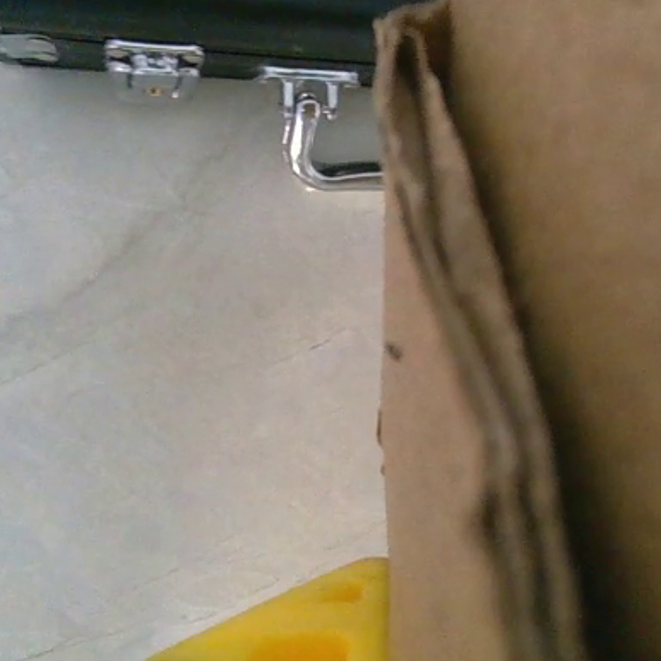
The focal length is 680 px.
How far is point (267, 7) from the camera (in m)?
0.187
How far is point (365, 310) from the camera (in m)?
0.271
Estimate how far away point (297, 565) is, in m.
0.272
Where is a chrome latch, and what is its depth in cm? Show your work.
Pixel: (148, 72)
Edge pixels: (108, 69), (199, 75)
Apparent span = √((199 - 108)² + (75 - 69)²) = 91 px
Real span ≈ 2.5 cm
Depth = focal length · real span / apparent span = 680 · 2.5 / 91 = 18.7 cm
